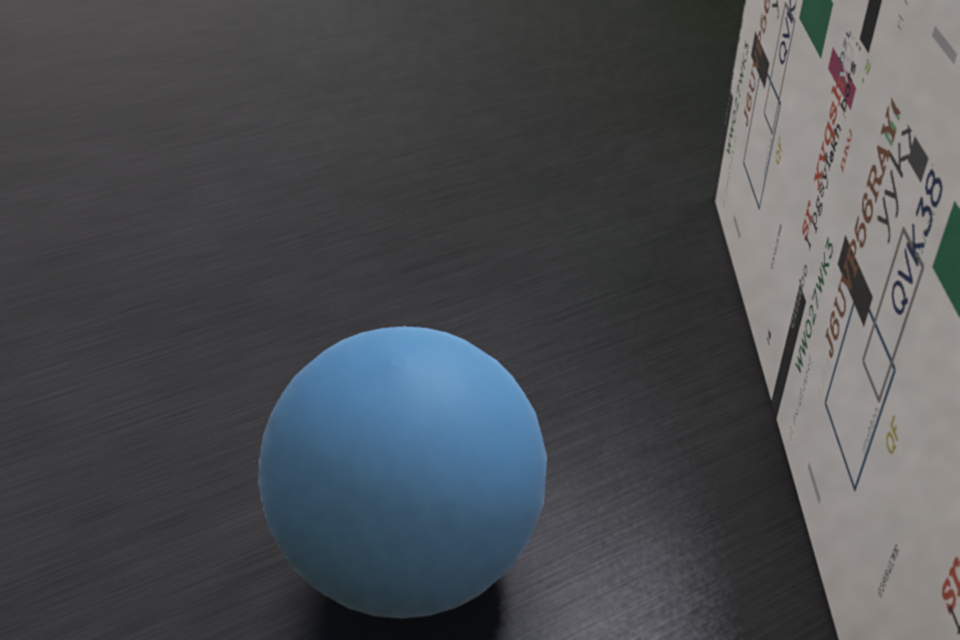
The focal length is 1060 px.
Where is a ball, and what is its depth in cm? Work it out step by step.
Pixel: (402, 472)
Edge pixels: (392, 617), (411, 327)
Size in pixels = sqrt((411 - 392)^2 + (617 - 327)^2) = 291 px
Actual size: about 6.4 cm
Depth = focal length * actual size / size in pixels = 1060 * 6.4 / 291 = 23.3 cm
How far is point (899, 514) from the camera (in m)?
0.214
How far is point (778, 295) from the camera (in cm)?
30.9
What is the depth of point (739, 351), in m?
0.334
